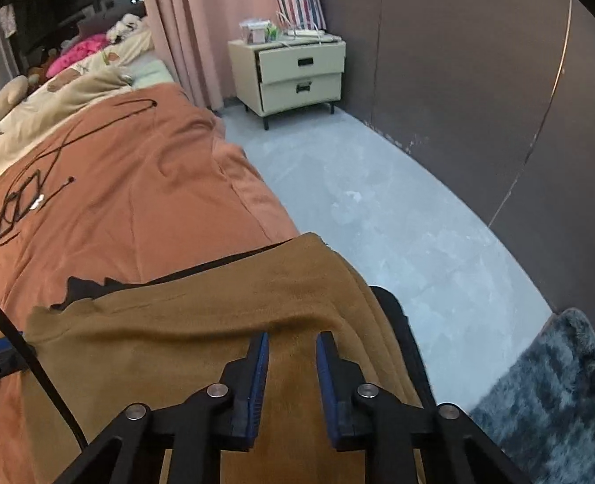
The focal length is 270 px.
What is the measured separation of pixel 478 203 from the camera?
90.9 cm

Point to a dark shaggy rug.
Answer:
(561, 410)

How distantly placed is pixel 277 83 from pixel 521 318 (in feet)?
4.25

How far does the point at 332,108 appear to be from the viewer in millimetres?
1343

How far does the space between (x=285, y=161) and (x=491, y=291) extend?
0.88 metres

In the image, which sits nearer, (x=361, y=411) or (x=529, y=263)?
(x=361, y=411)

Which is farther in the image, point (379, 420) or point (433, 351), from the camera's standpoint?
point (433, 351)

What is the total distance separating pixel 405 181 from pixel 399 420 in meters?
1.07

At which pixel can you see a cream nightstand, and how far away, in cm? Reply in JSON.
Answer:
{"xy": [300, 75], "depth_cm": 112.3}

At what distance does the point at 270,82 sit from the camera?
1.10 meters

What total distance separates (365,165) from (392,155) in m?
0.16

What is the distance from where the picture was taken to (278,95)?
3.827 ft

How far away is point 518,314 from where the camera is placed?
64.8 centimetres

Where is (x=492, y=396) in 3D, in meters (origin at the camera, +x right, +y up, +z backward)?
(0.514, -0.380, -0.518)

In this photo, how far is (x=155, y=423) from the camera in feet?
0.19

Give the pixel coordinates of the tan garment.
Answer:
(216, 325)

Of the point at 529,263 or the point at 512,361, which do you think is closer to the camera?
the point at 512,361

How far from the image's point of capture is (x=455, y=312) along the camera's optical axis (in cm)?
67.5

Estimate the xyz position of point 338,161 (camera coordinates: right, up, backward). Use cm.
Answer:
(16.3, 32.6, -109.5)

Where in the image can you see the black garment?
(83,290)

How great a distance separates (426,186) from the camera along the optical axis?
3.274 ft
